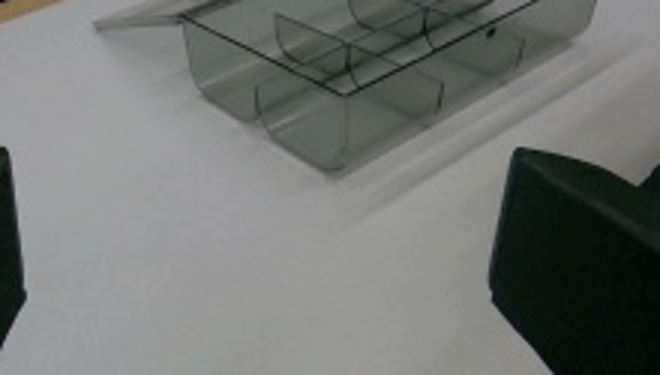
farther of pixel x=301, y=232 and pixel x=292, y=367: Pixel x=301, y=232
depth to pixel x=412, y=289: 25.1 centimeters
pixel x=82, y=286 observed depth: 25.0 centimeters
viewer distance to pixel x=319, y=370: 22.0 centimeters
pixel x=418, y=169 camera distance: 31.0 centimeters
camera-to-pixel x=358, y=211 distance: 28.7 centimeters
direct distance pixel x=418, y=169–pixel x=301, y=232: 6.7 centimeters
